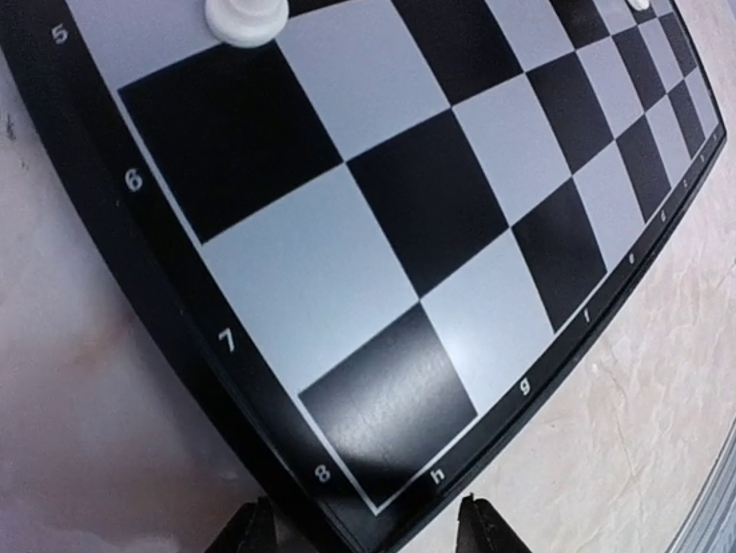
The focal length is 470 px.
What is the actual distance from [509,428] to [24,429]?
10.9 centimetres

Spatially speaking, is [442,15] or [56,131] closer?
[56,131]

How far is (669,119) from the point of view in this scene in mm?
162

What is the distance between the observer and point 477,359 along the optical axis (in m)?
0.10

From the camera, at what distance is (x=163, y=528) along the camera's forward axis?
0.08 metres

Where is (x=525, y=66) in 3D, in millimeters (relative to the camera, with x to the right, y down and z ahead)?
(43, -58, 116)

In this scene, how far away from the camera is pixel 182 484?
0.09 m

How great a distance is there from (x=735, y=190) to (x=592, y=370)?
0.21 metres

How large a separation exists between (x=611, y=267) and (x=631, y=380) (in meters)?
0.06

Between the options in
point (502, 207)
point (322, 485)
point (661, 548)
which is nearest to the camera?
point (322, 485)

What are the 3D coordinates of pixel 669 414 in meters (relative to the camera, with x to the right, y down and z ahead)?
(0.144, 0.065, 0.187)

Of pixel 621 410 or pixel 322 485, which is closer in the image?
pixel 322 485

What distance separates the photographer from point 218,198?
0.08 metres

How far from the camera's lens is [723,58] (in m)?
0.27

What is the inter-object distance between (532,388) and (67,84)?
0.399 ft

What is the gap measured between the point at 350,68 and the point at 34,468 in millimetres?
103

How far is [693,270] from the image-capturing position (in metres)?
0.20

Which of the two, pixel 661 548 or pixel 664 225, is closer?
pixel 664 225

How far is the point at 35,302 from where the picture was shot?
0.244 ft

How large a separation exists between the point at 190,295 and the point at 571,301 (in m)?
0.10

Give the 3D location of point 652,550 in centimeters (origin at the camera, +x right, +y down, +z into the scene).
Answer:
(15.2, 14.3, 18.8)

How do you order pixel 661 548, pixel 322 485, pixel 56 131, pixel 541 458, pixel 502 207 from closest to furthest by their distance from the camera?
pixel 56 131
pixel 322 485
pixel 502 207
pixel 541 458
pixel 661 548

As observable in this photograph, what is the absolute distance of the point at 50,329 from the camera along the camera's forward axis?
76 millimetres
